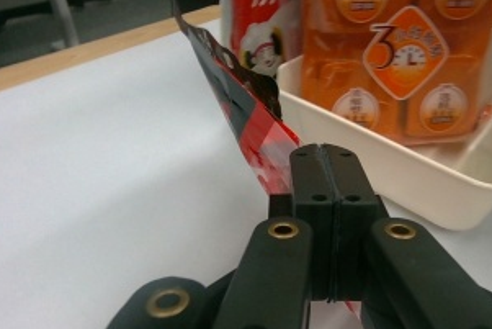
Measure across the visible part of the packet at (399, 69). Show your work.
Physical span ≈ 13.2 cm
Opposite edges: (303, 69), (481, 69)
Apparent span = 481 − 303 = 178 px
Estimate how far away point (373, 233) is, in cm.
7.7
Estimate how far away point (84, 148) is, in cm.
25.6
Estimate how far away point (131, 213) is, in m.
0.220
